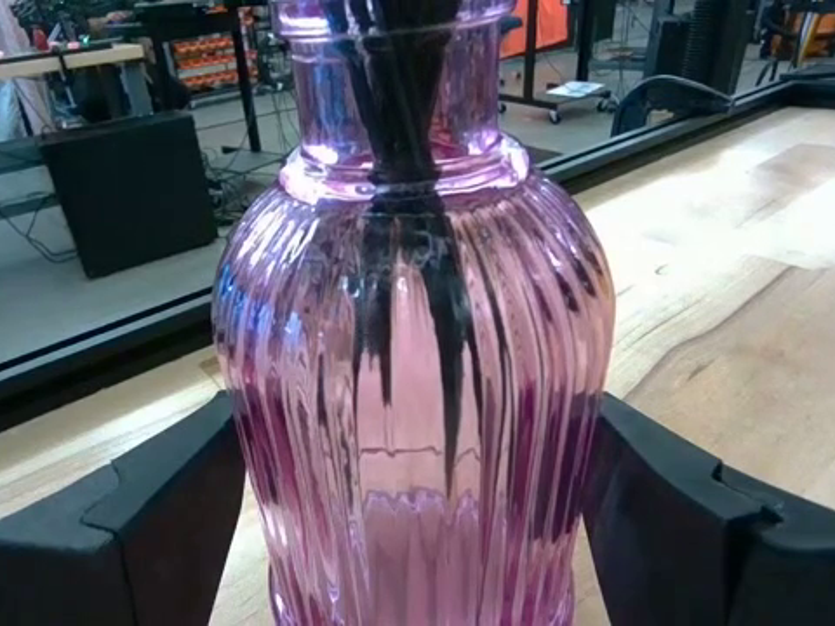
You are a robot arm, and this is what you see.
**How far are the pincers' tips from the purple vase? A rough figure will do.**
4 cm

